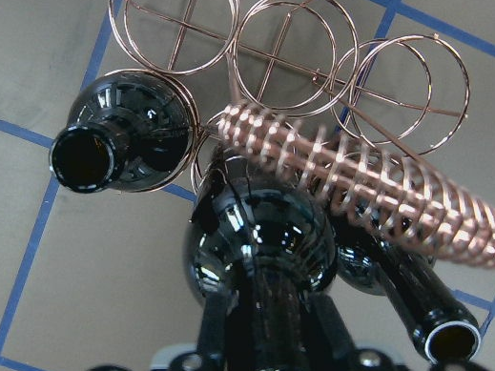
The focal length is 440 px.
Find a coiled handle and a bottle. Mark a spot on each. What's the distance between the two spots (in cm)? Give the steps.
Coiled handle: pixel (392, 195), depth ~ 10.4 cm
Bottle: pixel (128, 137), depth ~ 18.7 cm
Difference in the image plane ~ 8.5 cm
Depth difference = 18.7 - 10.4 = 8.3 cm
Distance = sqrt(difference in the image plane**2 + depth difference**2) = sqrt(8.5**2 + 8.3**2) = 11.9 cm
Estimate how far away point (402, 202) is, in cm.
10.3
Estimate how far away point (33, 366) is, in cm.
46.1
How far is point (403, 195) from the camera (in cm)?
10.2
